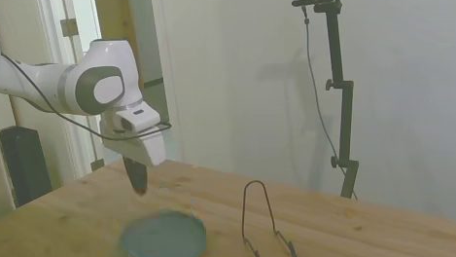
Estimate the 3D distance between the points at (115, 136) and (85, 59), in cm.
20.4
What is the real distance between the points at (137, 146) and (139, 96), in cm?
10.1
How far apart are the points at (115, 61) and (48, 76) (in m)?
0.12
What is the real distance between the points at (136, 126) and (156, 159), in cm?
7.8
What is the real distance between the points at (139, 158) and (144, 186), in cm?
10.5
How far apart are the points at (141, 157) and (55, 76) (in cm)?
22.8
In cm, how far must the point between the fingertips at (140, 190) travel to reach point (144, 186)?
1.7
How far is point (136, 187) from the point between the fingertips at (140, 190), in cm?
1.9
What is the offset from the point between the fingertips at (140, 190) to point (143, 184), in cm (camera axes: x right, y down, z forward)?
0.8, -1.6, -1.3
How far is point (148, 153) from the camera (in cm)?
74.1
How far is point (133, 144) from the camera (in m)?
0.78
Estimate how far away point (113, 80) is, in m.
0.69
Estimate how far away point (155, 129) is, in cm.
75.4
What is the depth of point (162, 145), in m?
0.76
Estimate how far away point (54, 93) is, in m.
0.68
